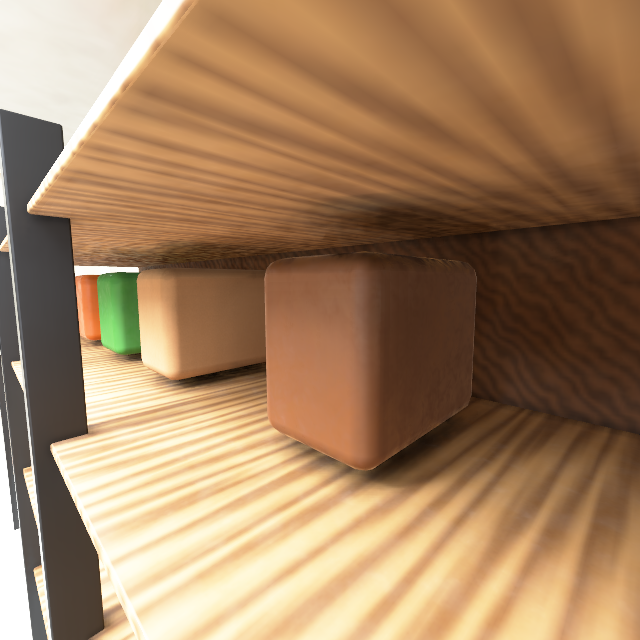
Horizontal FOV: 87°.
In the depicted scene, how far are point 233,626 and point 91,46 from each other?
11.103 ft

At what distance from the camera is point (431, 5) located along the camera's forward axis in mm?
170

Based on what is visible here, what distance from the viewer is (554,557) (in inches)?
16.55

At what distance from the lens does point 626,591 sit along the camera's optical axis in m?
0.374

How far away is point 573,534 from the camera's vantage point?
458mm

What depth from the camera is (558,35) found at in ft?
0.628

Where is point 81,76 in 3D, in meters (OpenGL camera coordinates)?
(-1.921, 1.962, -2.720)

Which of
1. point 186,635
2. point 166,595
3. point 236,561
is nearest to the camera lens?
point 186,635

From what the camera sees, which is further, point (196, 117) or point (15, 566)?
point (15, 566)

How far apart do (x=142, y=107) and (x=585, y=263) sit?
0.933 m

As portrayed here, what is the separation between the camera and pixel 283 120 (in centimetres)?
29.0

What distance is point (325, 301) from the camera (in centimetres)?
54.6

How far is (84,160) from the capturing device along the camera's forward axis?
1.254 feet

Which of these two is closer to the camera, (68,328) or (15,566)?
(68,328)

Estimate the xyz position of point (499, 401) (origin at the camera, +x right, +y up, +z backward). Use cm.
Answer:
(50.9, -23.1, -95.7)

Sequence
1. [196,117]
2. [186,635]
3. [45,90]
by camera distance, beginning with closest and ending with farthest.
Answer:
[196,117] → [186,635] → [45,90]

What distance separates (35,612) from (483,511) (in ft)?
7.390

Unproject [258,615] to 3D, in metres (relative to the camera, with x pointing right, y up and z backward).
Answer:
(-0.064, -0.305, -0.349)

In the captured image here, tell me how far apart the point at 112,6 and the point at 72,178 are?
8.210ft

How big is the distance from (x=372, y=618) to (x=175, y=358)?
88.4 cm

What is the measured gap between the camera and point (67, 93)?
2.962 m

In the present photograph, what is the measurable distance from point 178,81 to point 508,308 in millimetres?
930

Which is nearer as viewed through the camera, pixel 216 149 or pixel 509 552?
pixel 216 149
